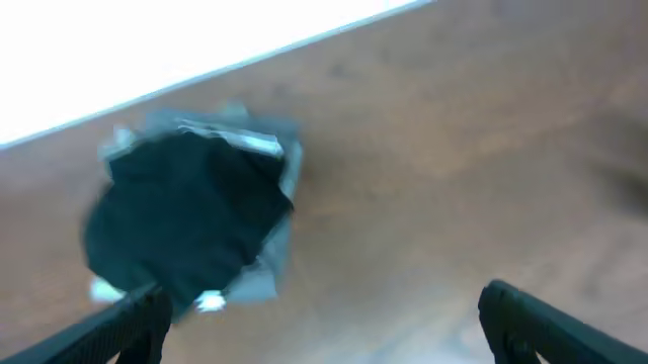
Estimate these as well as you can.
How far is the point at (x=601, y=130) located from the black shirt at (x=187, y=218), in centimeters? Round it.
60 centimeters.
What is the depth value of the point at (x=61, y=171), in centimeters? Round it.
57 centimeters.
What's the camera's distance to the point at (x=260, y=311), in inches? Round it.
18 inches.
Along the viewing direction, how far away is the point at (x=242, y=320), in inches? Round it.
18 inches.
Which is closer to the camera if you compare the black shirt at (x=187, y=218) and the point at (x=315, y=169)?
The black shirt at (x=187, y=218).
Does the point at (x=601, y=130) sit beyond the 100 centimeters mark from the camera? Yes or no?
No.
